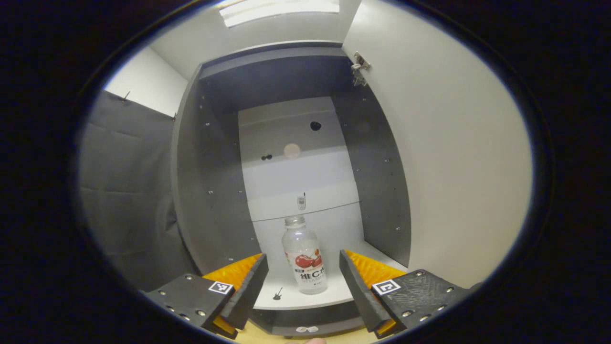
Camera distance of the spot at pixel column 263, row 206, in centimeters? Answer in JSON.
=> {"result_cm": 46.8}
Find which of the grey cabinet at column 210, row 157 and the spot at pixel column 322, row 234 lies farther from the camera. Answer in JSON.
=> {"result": "spot at pixel column 322, row 234"}
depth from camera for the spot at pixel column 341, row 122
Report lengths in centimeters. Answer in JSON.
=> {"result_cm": 49.1}
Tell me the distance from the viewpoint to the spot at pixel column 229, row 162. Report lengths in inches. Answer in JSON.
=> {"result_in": 15.1}
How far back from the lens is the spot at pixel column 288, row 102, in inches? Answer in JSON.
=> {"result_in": 20.4}
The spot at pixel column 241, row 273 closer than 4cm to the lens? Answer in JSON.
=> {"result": false}
